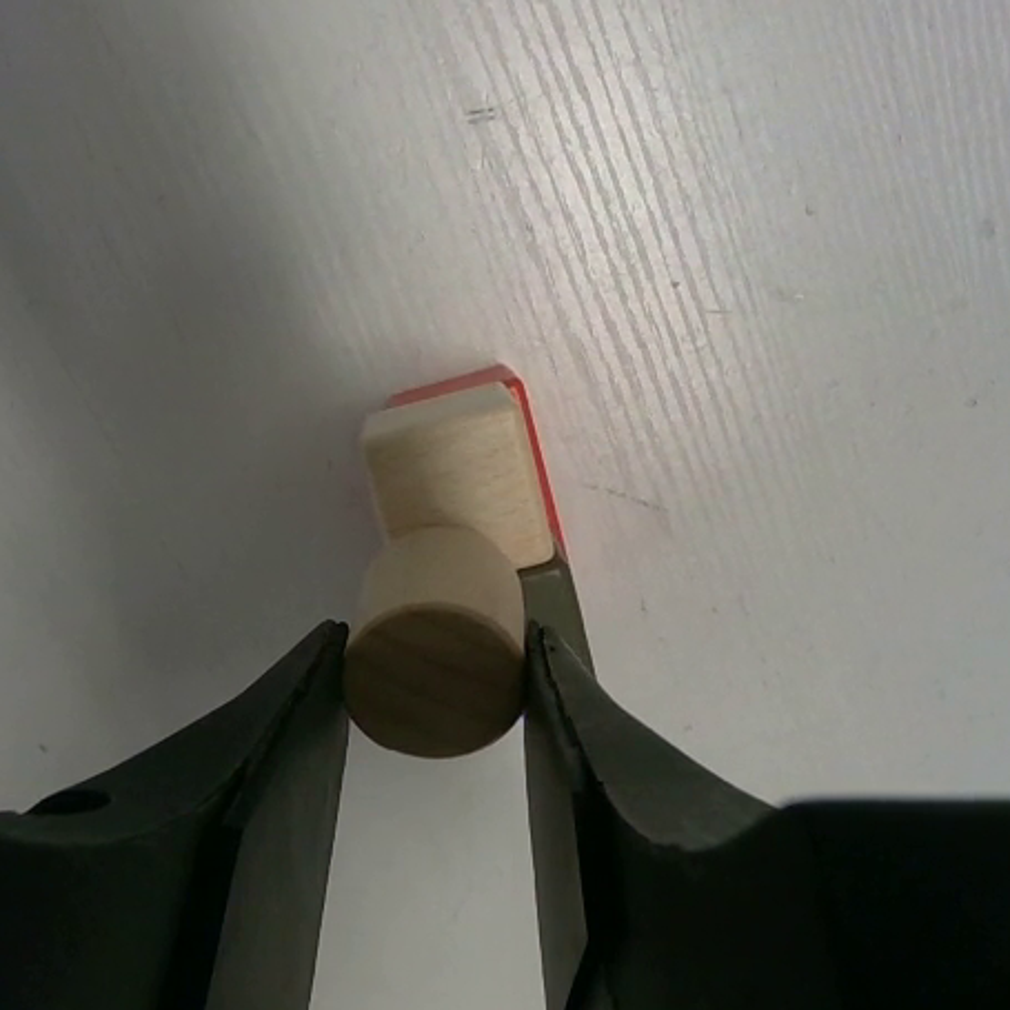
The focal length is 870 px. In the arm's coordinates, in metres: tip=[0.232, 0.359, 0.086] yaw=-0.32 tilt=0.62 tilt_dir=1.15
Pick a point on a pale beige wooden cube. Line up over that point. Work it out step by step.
Pale beige wooden cube: at (447, 456)
Where the gripper would land: (438, 642)
Error right in the picture ≈ 0.002 m
Error up in the picture ≈ 0.030 m
Picture right, in the arm's axes = (cos(yaw), sin(yaw)) = (cos(-0.32), sin(-0.32)) = (0.949, -0.315)
Picture up, in the arm's axes = (-sin(yaw), cos(yaw)) = (0.315, 0.949)
Move = error right × picture right + error up × picture up = 0.002 × (0.949, -0.315) + 0.030 × (0.315, 0.949) = (0.011, 0.028) m
New position = tip + move = (0.232, 0.359) + (0.011, 0.028) = (0.243, 0.387) m
Length of the move = √(0.011² + 0.028²) = 0.030 m
Already lined up (within 0.02 m)? 0.030 ≥ 0.02, so no
